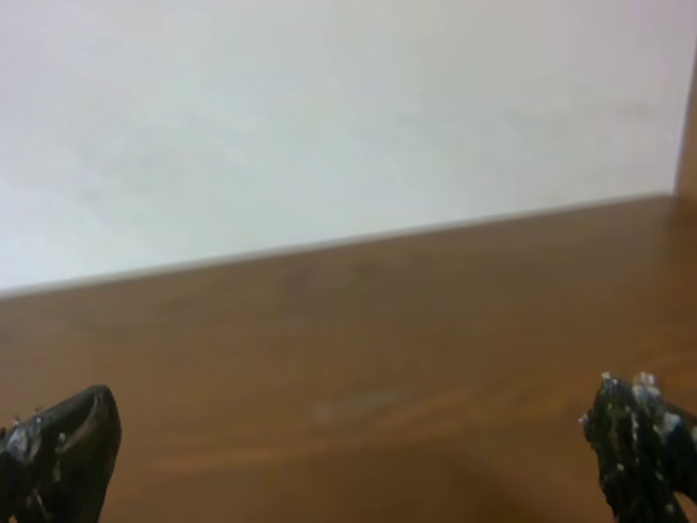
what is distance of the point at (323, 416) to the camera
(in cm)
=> 36.1
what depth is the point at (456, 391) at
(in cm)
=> 37.0
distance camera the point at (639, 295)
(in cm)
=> 45.8
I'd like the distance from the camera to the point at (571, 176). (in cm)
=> 64.8
